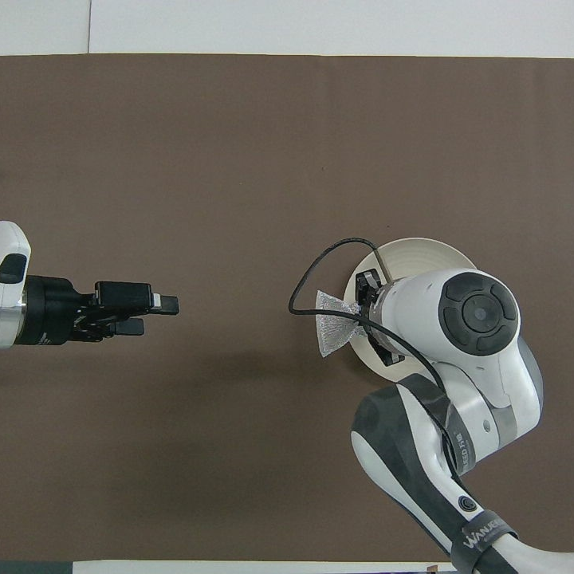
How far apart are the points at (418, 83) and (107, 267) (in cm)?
58.2
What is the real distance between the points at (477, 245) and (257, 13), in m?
0.530
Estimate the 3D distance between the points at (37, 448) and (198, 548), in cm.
28.3
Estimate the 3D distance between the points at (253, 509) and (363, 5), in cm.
83.0
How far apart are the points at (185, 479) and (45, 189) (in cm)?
50.9
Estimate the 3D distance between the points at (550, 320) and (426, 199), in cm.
27.0
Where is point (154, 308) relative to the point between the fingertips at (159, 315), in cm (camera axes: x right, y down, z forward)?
1.1, -1.0, -5.7
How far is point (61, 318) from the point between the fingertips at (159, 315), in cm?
13.3
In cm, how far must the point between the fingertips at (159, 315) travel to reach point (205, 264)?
19.4
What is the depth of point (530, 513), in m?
0.815
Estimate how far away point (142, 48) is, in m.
0.899
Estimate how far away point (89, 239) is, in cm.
86.1
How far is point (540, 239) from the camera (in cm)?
87.0
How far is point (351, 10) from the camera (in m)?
0.913
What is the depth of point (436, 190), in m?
0.876
